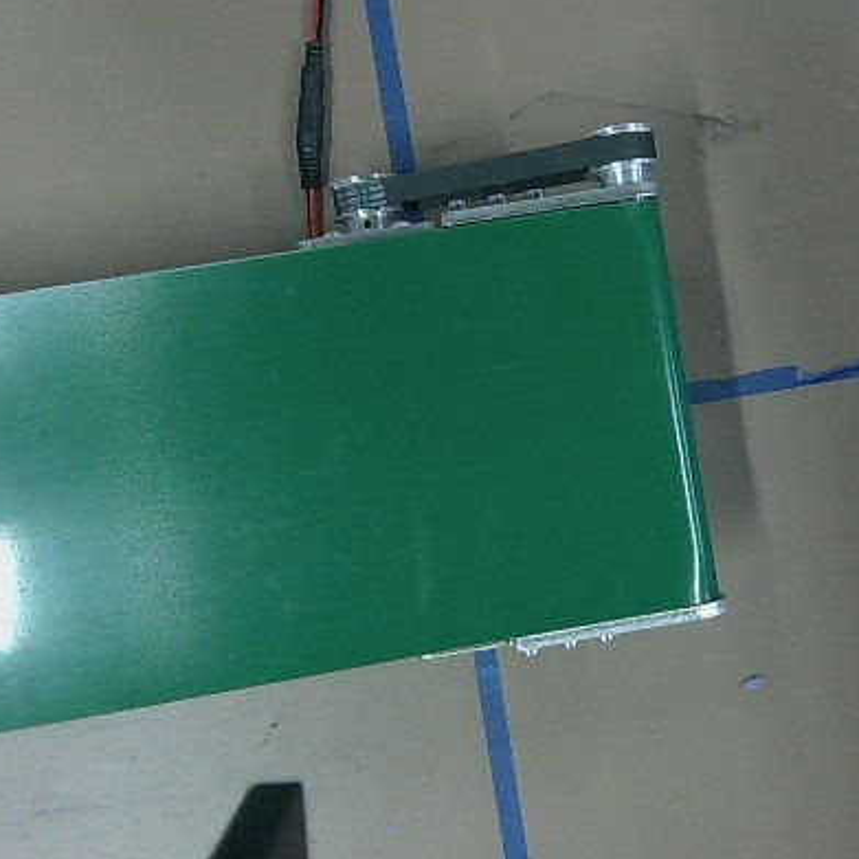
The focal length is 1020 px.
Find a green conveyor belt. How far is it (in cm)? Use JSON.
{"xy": [244, 491], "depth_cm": 36.1}
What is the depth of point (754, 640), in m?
0.448
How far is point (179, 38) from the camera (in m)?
0.417
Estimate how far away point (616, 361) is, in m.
0.371
